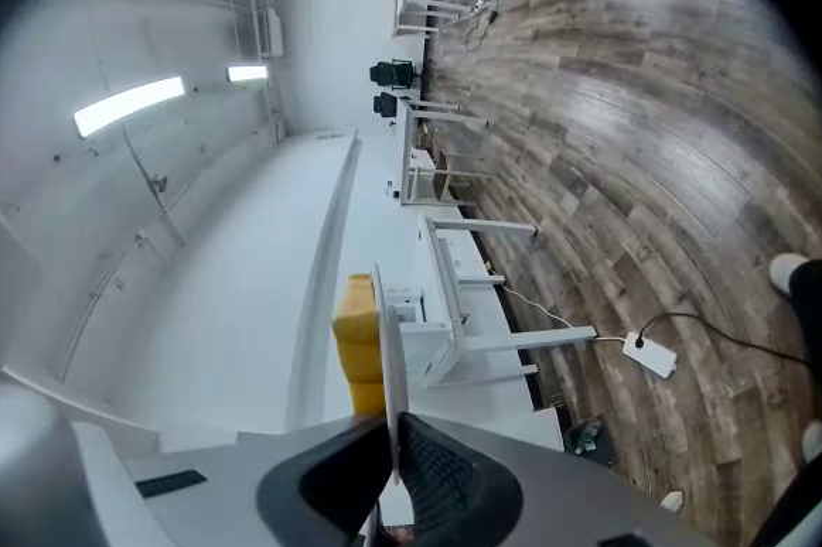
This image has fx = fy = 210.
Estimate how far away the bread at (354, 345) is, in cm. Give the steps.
Actual size ~ 2.0 cm
Opposite edges: (336, 347), (379, 344)
Size in the image = sqrt((379 - 336)**2 + (347 - 344)**2) = 43 px
Distance from the camera = focal length * actual size / size in the image = 210 * 2.0 / 43 = 9.8 cm
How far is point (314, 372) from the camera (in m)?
1.190
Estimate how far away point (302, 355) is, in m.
1.210
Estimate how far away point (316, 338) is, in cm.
131.2
